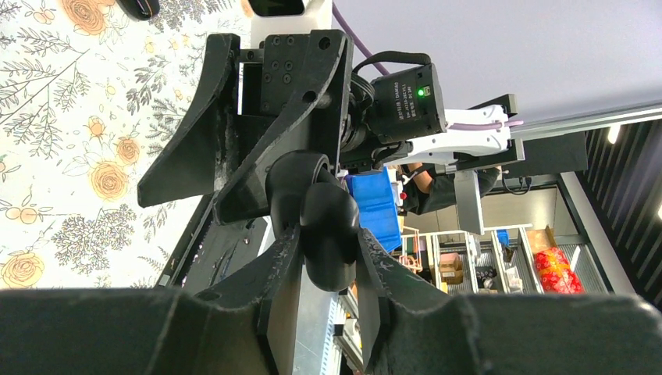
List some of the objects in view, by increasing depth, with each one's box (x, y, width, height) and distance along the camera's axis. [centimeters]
- metal storage rack: [320, 290, 43, 85], 84.3 cm
- blue plastic bin: [347, 169, 55, 83], 98.1 cm
- red patterned bag: [534, 248, 51, 46], 353.9 cm
- cardboard box: [526, 226, 31, 29], 391.2 cm
- metal storage rack: [420, 224, 123, 71], 404.3 cm
- cardboard box: [439, 253, 25, 31], 406.3 cm

